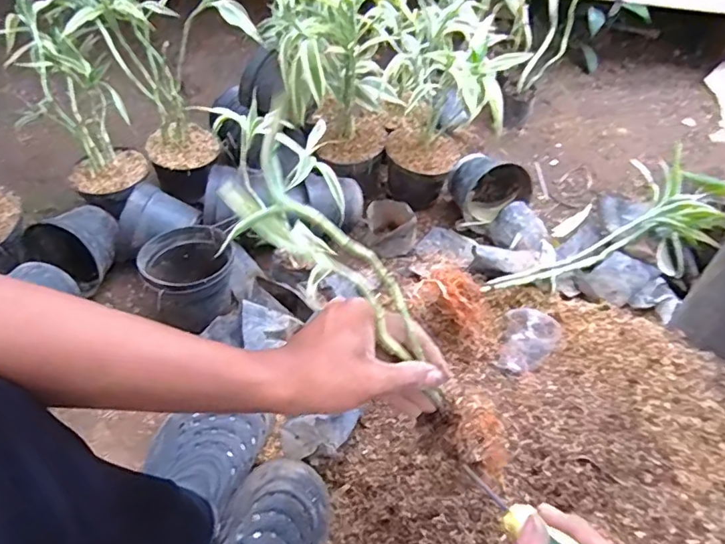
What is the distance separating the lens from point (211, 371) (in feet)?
1.11

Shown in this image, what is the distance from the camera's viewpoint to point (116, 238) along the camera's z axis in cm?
79.8

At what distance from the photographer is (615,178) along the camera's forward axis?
1090mm

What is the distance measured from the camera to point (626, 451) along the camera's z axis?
1.784 feet

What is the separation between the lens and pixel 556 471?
0.54 meters

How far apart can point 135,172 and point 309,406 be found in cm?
65.2

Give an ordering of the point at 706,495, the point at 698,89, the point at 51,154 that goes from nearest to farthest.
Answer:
the point at 706,495
the point at 51,154
the point at 698,89

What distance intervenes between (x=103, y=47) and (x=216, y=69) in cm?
57.6

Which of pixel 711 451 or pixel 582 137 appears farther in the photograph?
pixel 582 137

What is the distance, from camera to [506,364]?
699 millimetres

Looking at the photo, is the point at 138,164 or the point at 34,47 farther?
the point at 138,164

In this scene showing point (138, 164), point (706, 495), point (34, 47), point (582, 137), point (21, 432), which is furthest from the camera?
point (582, 137)

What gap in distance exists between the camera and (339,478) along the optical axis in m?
0.60

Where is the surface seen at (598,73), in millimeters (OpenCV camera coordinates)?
(614, -519, 1399)

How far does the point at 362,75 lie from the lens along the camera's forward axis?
85.8 centimetres

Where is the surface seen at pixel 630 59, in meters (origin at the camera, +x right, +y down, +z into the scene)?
(0.724, -0.575, 1.455)

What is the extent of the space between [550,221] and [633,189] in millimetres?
219

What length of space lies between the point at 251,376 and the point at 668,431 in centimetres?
46.5

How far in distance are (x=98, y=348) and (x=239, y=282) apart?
0.52m

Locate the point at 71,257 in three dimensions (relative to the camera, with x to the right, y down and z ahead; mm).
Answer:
(-463, -23, 818)

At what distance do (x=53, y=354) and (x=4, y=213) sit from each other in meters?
0.60

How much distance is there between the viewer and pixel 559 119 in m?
1.24

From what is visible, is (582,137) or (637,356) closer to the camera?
(637,356)
